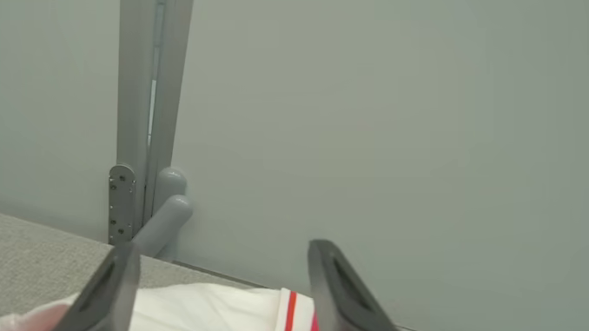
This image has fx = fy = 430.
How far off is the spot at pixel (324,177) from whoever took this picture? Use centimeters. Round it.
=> 55
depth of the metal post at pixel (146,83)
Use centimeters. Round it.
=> 49
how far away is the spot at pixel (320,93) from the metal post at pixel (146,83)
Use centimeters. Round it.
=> 20
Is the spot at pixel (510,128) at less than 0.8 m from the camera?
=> Yes.
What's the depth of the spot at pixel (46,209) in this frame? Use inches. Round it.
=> 23
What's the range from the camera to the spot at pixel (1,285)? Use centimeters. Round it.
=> 20
